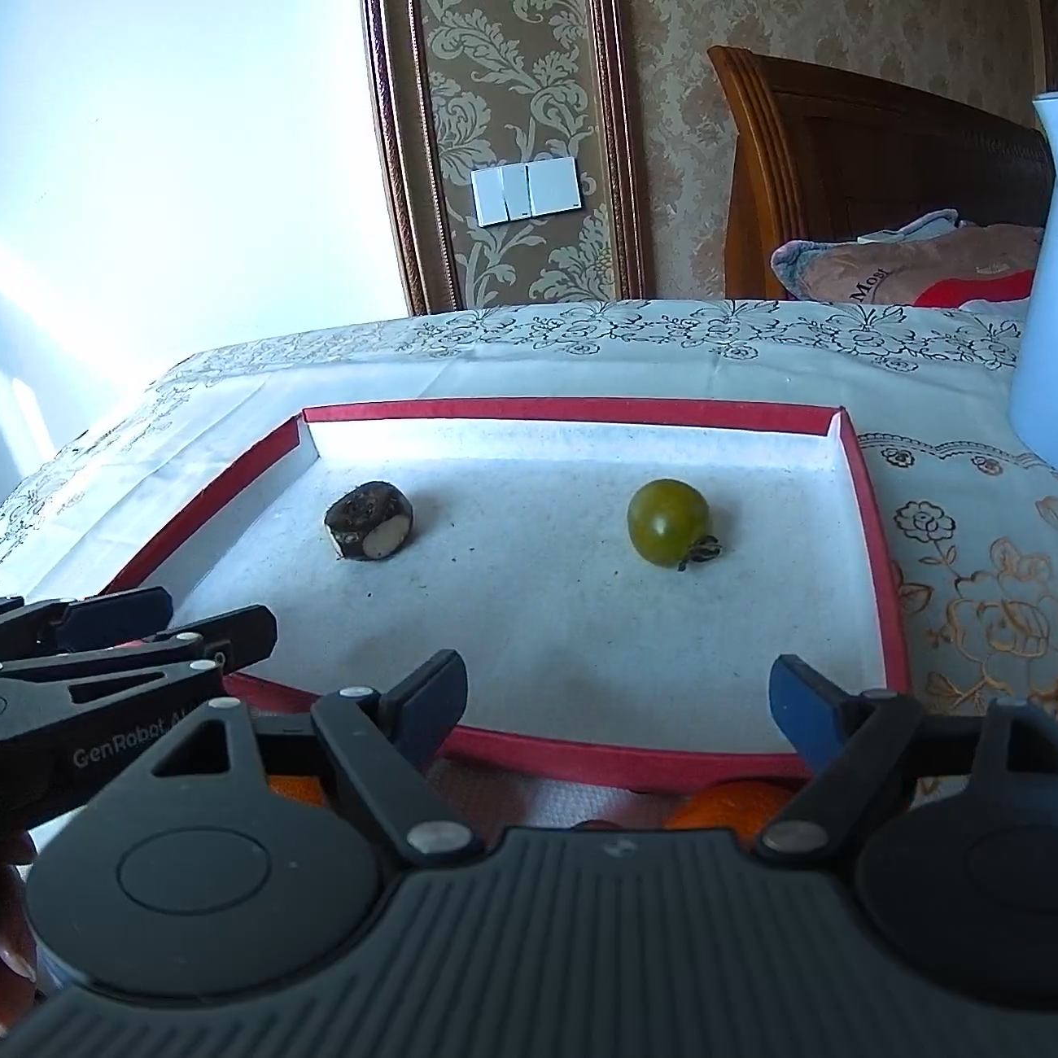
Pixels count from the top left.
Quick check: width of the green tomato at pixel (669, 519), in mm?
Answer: 32 millimeters
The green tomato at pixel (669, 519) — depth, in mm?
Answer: 228 millimeters
